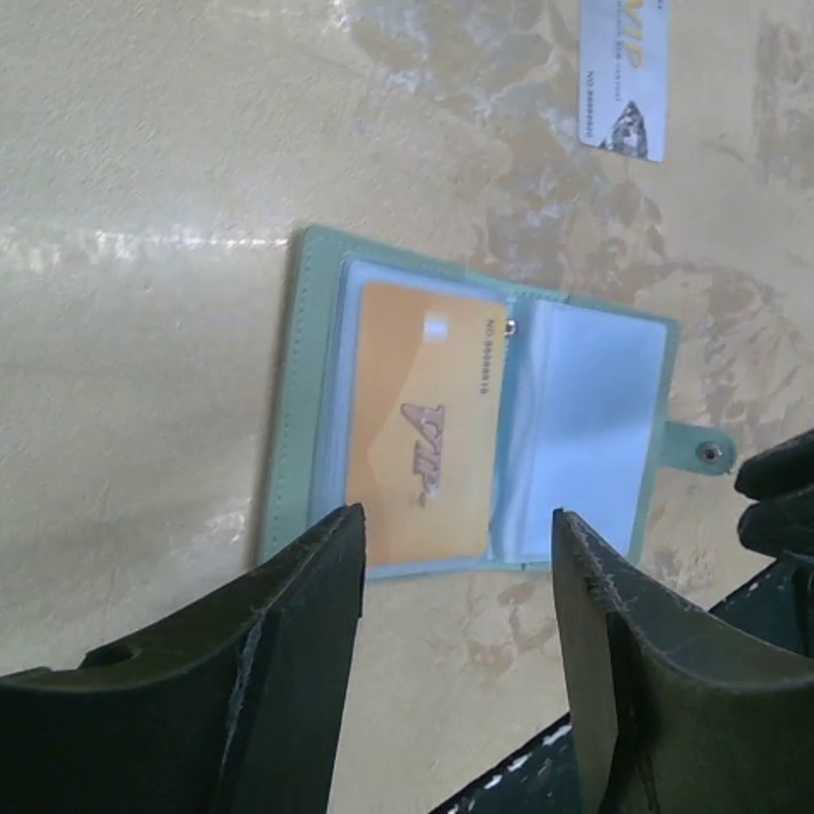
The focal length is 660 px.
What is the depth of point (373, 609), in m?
0.217
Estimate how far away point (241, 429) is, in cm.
18.3
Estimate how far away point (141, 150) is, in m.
0.160
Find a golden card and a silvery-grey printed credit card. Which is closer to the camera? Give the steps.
Golden card: pixel (431, 348), depth ≈ 20.8 cm
Silvery-grey printed credit card: pixel (623, 33), depth ≈ 26.4 cm
Compare the depths: 20.8 < 26.4
Closer to the camera: golden card
